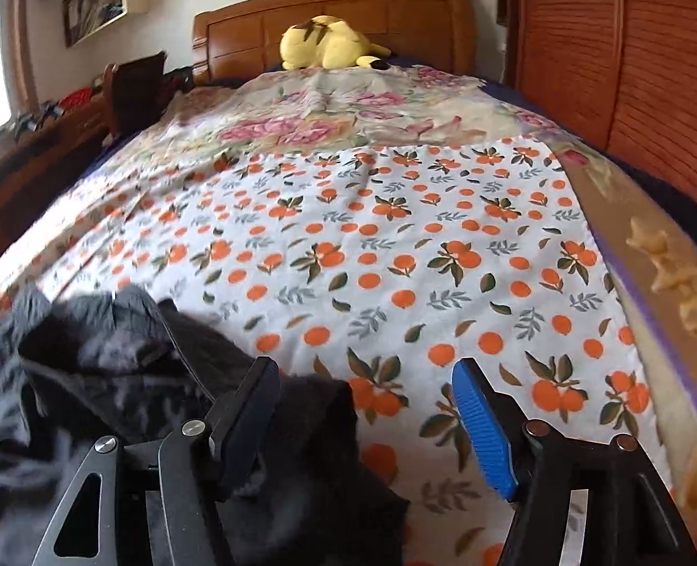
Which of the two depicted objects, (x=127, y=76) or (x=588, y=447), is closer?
(x=588, y=447)

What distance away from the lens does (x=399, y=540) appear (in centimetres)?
13.7

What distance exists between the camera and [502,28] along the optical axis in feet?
3.685

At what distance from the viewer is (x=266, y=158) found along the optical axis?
574 mm

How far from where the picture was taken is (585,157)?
39.0 cm

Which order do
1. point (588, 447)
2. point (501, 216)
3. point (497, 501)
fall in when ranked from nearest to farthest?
point (588, 447), point (497, 501), point (501, 216)

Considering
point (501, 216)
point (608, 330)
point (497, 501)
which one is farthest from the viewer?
point (501, 216)

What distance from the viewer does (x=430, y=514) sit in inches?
6.00

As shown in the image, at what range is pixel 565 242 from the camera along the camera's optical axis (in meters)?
0.295

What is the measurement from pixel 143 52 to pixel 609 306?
7.366 feet

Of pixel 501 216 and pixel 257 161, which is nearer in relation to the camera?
pixel 501 216

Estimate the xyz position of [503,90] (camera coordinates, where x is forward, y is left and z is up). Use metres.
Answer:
(0.919, -0.542, 0.685)

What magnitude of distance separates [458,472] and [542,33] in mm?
1248

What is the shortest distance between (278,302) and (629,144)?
29.61 inches

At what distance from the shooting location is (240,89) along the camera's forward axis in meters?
1.127

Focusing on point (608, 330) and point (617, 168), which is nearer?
point (608, 330)

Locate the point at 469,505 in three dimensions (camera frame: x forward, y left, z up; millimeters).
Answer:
(152, -70, -133)

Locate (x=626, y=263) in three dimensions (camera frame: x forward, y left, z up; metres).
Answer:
(0.251, -0.291, 0.020)

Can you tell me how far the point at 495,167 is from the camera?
1.421 feet

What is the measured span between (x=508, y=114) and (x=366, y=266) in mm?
505

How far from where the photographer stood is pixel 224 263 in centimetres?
34.8

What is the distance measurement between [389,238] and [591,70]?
2.555 feet

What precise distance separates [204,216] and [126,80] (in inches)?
40.17
